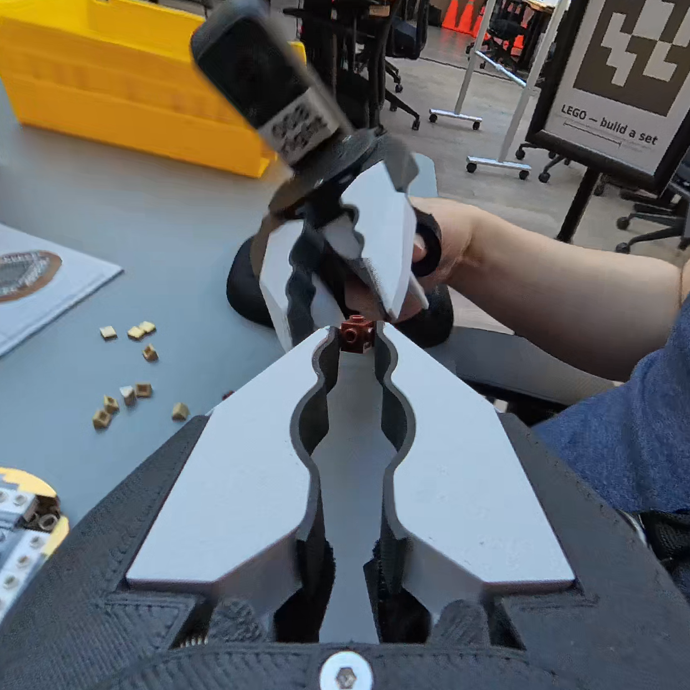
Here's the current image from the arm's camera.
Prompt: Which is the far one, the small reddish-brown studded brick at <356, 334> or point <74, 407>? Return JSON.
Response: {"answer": "point <74, 407>"}

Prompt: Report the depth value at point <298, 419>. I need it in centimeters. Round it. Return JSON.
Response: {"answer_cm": 9}

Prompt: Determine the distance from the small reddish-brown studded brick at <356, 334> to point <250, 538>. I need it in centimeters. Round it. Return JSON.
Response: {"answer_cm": 8}

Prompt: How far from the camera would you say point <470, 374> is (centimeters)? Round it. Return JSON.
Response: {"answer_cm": 42}

